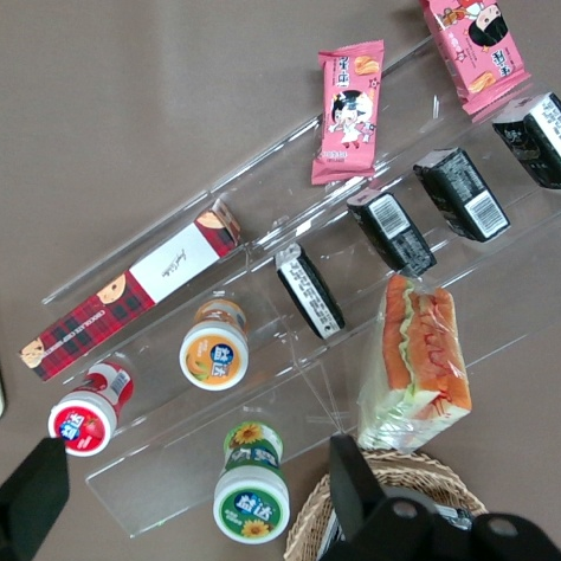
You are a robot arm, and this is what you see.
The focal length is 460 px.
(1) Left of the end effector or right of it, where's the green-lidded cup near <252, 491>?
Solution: right
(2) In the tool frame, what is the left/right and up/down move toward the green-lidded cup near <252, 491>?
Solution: right by 2.4 cm; down by 11.4 cm
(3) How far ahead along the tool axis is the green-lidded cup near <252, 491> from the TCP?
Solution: 15.4 cm
